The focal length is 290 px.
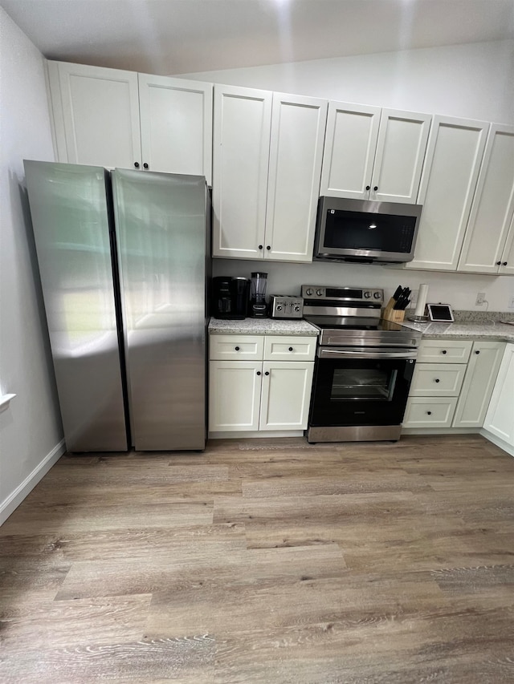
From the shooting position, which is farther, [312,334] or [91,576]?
[312,334]

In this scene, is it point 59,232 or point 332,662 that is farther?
point 59,232

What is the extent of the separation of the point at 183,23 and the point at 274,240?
135 cm

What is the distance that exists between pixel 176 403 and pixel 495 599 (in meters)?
1.91

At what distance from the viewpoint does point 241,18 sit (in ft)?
5.64

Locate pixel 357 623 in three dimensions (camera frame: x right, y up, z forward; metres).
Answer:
(0.41, -1.13, 1.16)

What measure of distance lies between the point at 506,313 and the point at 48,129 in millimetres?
4120

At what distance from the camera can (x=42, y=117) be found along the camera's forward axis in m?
1.77

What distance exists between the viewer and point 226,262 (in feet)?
8.20

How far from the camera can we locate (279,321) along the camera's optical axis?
233 cm

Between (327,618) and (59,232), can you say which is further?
(59,232)

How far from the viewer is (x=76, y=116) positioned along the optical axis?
1.85 metres

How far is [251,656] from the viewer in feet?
3.43

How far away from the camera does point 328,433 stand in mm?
2307

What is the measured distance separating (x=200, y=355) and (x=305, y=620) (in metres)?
1.40

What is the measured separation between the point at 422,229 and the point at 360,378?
4.30ft

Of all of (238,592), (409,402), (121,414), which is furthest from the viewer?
(409,402)

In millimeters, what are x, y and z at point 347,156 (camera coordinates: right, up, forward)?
(663, 1361, 2119)

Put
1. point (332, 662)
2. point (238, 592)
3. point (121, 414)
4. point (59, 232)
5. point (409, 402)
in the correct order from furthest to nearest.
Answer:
1. point (409, 402)
2. point (121, 414)
3. point (59, 232)
4. point (238, 592)
5. point (332, 662)

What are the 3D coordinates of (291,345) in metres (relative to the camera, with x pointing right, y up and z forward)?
(0.25, -0.02, 2.11)

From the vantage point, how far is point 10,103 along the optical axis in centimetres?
152

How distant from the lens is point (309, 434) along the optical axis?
229 cm

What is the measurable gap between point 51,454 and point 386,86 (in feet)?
12.2
